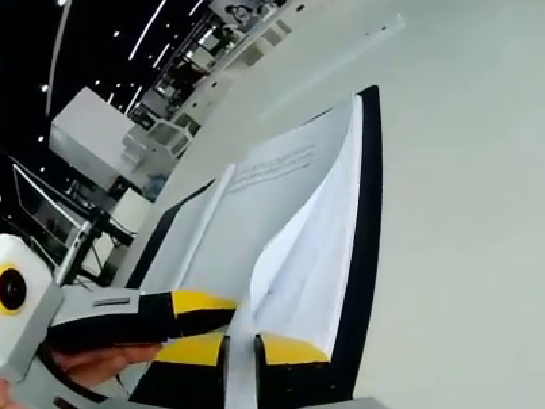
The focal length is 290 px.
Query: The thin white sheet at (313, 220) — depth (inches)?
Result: 7.3 inches.
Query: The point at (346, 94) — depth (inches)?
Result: 11.1 inches.
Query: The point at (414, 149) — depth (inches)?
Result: 6.5 inches.
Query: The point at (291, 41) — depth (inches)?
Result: 29.3 inches.
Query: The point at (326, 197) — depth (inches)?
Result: 7.6 inches.
